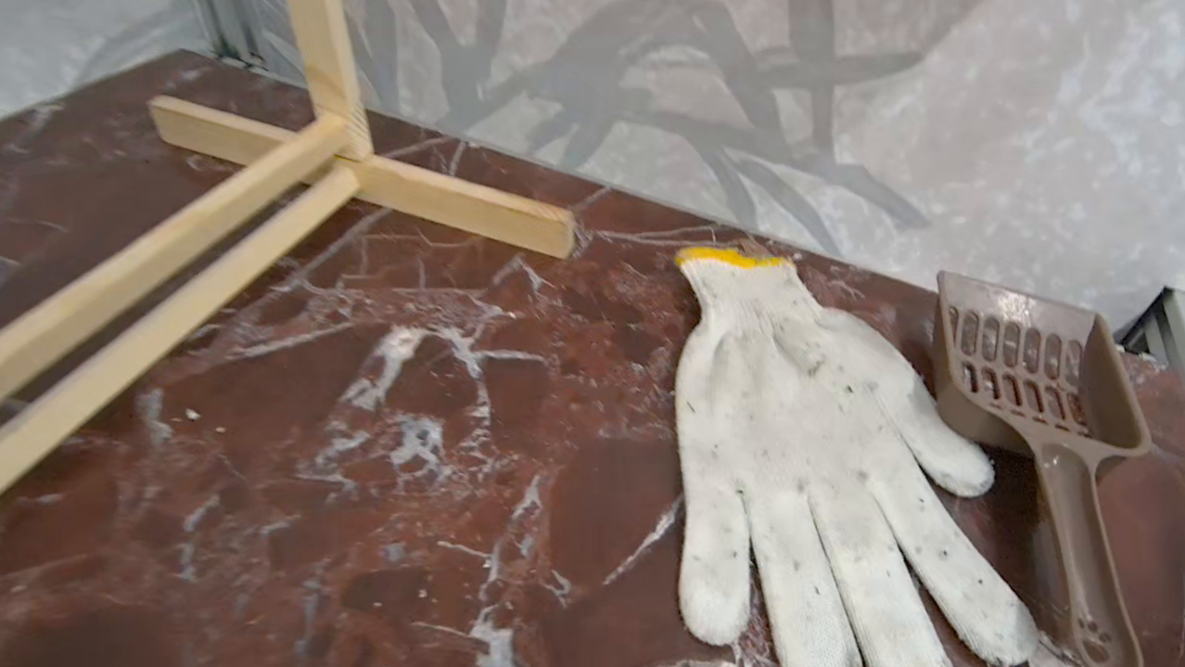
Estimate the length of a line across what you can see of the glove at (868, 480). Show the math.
Real size ≈ 13.6 cm
Opposite edges: (684, 484), (991, 478)
Size in the image = √((991 − 684)² + (484 − 478)²) = 307 px
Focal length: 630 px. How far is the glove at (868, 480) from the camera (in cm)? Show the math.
Depth = focal length × real size / size in the image = 630 × 13.6 / 307 = 27.9 cm
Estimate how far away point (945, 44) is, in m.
0.361
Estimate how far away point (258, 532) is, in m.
0.228
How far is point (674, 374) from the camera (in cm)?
30.5
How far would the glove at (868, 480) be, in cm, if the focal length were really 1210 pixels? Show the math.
Depth = focal length × real size / size in the image = 1210 × 13.6 / 307 = 53.6 cm
